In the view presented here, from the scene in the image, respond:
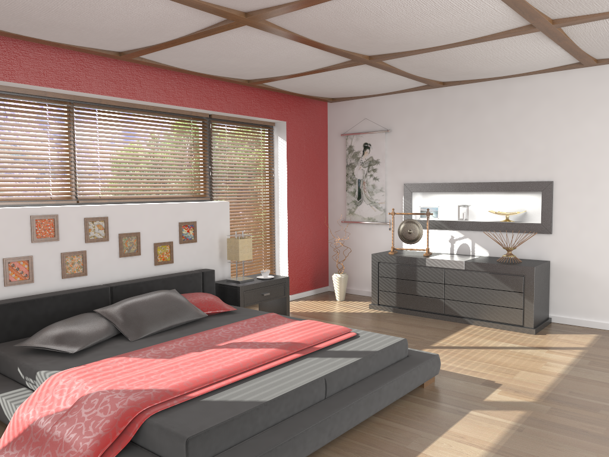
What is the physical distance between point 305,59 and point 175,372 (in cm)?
264

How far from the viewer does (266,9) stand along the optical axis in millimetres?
3124

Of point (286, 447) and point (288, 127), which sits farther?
point (288, 127)

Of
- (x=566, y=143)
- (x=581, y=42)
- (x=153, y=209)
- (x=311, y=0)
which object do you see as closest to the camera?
(x=311, y=0)

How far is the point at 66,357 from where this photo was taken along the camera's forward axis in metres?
3.19

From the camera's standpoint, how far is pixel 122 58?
419 cm

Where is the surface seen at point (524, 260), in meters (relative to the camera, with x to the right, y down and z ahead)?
(2.14, 0.31, 5.12)

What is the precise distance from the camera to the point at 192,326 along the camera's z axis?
12.8ft

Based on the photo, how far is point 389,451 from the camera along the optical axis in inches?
104

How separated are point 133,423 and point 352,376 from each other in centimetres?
125

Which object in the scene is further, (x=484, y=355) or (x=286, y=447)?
(x=484, y=355)

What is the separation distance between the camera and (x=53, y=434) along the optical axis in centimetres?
241

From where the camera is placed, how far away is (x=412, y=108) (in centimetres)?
595

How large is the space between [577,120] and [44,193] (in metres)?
4.71

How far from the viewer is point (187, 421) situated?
2289 mm

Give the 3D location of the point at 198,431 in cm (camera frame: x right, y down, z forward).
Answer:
(-44, 84, 220)

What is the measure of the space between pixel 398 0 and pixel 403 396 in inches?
93.1

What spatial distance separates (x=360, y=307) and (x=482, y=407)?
8.99ft

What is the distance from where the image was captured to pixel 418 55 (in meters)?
4.19

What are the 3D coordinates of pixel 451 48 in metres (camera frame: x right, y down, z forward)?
(1.11, -1.36, 3.99)

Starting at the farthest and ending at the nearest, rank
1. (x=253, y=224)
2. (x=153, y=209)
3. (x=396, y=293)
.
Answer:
1. (x=253, y=224)
2. (x=396, y=293)
3. (x=153, y=209)

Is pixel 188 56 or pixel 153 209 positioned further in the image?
pixel 153 209

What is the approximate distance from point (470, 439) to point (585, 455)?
0.54 metres
